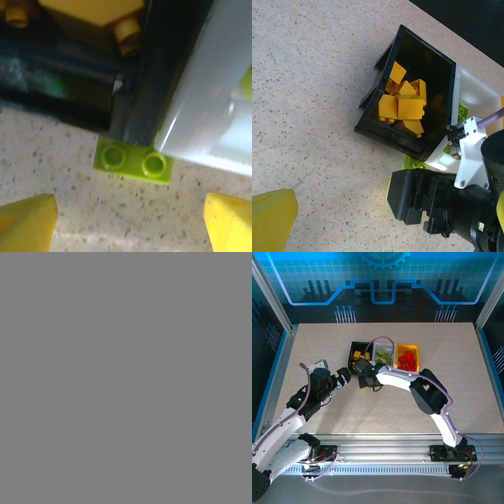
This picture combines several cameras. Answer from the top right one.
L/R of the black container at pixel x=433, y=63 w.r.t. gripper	Right
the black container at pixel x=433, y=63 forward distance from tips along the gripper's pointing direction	12.0 inches
